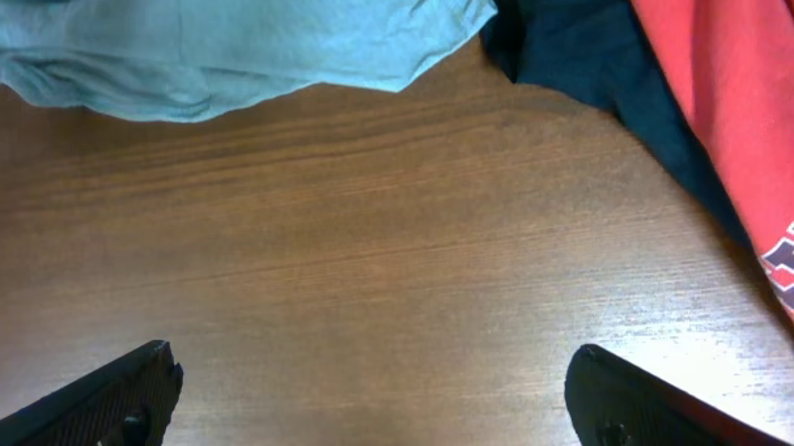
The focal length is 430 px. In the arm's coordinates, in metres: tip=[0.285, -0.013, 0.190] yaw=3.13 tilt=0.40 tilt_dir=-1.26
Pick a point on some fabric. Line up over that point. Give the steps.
Fabric: at (565, 42)
Spot straight below the gripper: (412, 246)
Gap right in the image ≈ 0.088 m
Gap up in the image ≈ 0.123 m
Image right, in the arm's axes = (cos(yaw), sin(yaw)) = (cos(3.13), sin(3.13)) = (-1.000, 0.012)
Image up, in the arm's axes = (-sin(yaw), cos(yaw)) = (-0.012, -1.000)
Move = gap right × image right + gap up × image up = 0.088 × (-1.000, 0.012) + 0.123 × (-0.012, -1.000) = (-0.089, -0.122) m
New position = tip + move = (0.285, -0.013) + (-0.089, -0.122) = (0.196, -0.135) m
Length of the move = √((-0.089)² + (-0.122)²) = 0.151 m
Lined up before moving (within 0.02 m)? 0.151 ≥ 0.02, so no
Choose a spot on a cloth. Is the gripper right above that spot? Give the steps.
Cloth: at (147, 47)
Spot straight below the gripper: (412, 246)
Gap right in the image ≈ -0.180 m
Gap up in the image ≈ 0.135 m
Image right, in the arm's axes = (cos(yaw), sin(yaw)) = (cos(3.13), sin(3.13)) = (-1.000, 0.012)
Image up, in the arm's axes = (-sin(yaw), cos(yaw)) = (-0.012, -1.000)
Move = gap right × image right + gap up × image up = -0.180 × (-1.000, 0.012) + 0.135 × (-0.012, -1.000) = (0.178, -0.137) m
New position = tip + move = (0.285, -0.013) + (0.178, -0.137) = (0.463, -0.150) m
Length of the move = √(0.178² + (-0.137)²) = 0.225 m
Lined up (within 0.02 m)? 0.225 ≥ 0.02, so no
